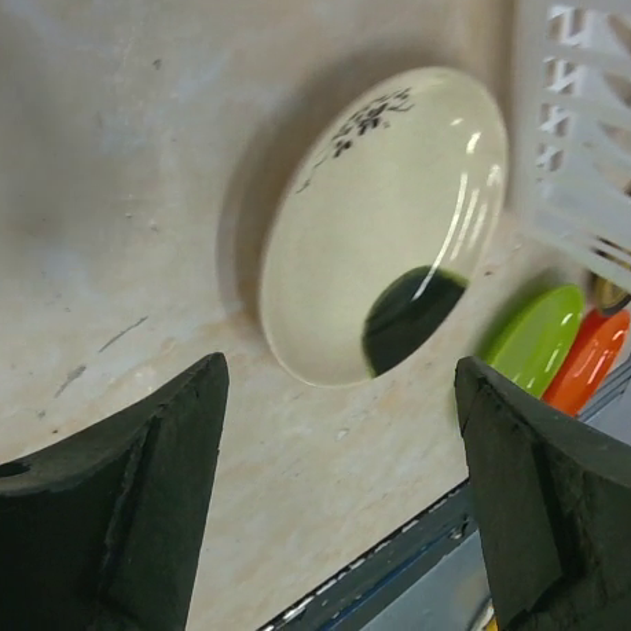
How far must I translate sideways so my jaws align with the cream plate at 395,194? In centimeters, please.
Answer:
2.4 right
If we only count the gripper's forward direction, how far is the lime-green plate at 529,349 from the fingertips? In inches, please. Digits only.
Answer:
7.0
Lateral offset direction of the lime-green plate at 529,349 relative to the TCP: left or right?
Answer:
right
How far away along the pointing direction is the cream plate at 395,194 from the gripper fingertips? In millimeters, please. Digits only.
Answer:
118
